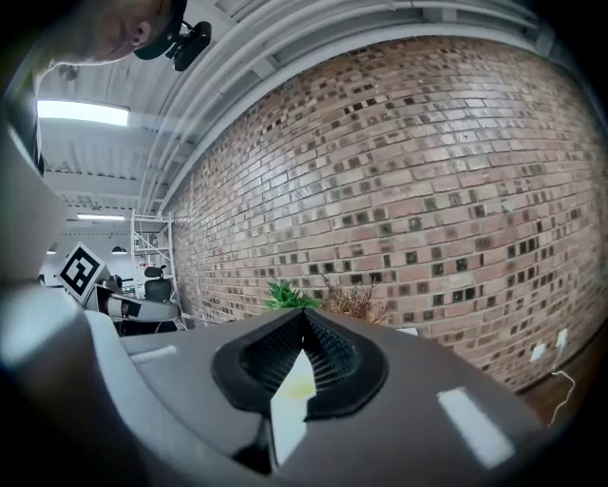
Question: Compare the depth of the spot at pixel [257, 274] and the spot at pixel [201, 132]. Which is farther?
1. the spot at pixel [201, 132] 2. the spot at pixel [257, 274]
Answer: 1

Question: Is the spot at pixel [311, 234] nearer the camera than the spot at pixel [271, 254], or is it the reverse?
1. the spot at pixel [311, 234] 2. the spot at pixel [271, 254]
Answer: 1

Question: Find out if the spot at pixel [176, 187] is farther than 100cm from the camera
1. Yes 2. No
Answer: 1

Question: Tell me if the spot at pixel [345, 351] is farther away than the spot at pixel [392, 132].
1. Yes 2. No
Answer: 2

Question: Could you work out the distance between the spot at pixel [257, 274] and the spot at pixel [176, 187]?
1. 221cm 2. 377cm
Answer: 1

